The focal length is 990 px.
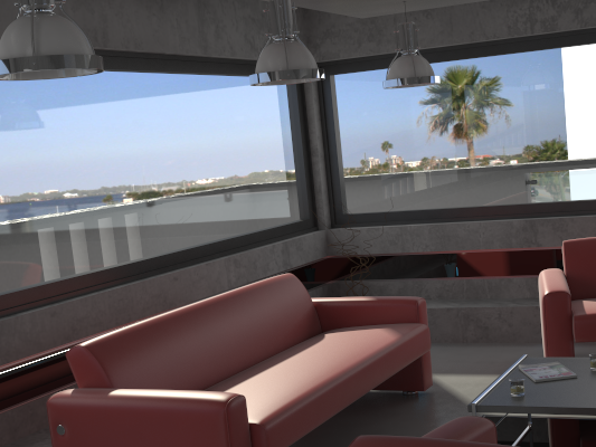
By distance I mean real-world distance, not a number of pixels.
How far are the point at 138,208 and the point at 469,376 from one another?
2.60 meters

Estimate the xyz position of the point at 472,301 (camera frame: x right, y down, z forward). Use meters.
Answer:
(1.49, 0.66, 8.35)

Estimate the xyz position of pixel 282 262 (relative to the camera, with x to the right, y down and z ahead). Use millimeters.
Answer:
(-127, 322, 8274)

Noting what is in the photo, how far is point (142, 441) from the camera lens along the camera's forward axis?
4609 millimetres

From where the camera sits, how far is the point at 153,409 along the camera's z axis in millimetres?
4566

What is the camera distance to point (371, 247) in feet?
29.0

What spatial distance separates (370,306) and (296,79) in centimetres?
195

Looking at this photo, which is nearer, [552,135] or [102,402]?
[102,402]

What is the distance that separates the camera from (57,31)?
348cm

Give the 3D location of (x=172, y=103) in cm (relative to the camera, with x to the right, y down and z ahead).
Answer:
(-89, -86, 728)

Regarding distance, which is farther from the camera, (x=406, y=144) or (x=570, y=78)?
(x=406, y=144)

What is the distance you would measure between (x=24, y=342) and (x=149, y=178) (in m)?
1.74

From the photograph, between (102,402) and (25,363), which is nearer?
(102,402)

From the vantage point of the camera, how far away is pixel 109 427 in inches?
185

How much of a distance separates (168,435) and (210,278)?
282 cm

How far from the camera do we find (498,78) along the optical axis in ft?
27.3

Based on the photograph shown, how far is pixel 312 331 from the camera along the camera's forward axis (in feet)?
22.1

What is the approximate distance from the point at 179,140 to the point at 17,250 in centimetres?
184

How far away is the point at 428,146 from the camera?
8.68m

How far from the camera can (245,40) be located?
7940 millimetres

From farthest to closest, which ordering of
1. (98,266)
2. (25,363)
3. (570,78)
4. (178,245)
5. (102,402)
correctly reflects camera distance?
(570,78), (178,245), (98,266), (25,363), (102,402)

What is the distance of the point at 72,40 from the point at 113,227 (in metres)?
3.19

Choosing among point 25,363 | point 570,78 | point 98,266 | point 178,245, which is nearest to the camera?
point 25,363
